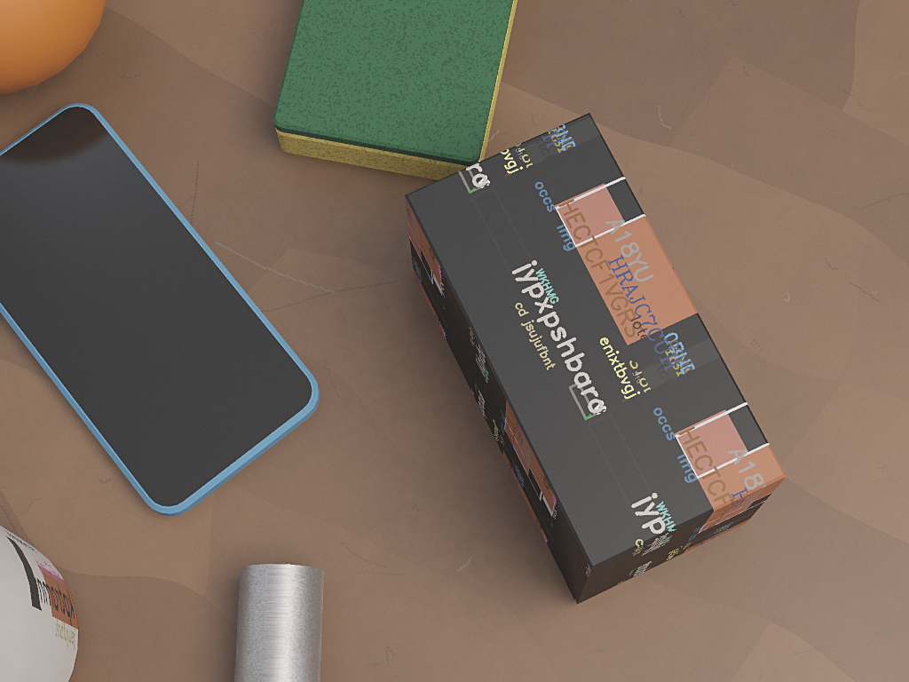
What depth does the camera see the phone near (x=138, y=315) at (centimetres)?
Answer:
56.9 cm
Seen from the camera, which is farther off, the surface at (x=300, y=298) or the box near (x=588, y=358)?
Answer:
The surface at (x=300, y=298)
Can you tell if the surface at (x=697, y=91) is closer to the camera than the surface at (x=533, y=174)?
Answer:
No
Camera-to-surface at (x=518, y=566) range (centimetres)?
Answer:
55.1 cm
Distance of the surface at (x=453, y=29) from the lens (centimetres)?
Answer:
57.9 cm
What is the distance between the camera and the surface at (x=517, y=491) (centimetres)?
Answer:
55.8 cm
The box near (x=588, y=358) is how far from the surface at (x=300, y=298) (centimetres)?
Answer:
12.8 cm
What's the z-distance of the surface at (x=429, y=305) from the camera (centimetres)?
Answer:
57.7 cm
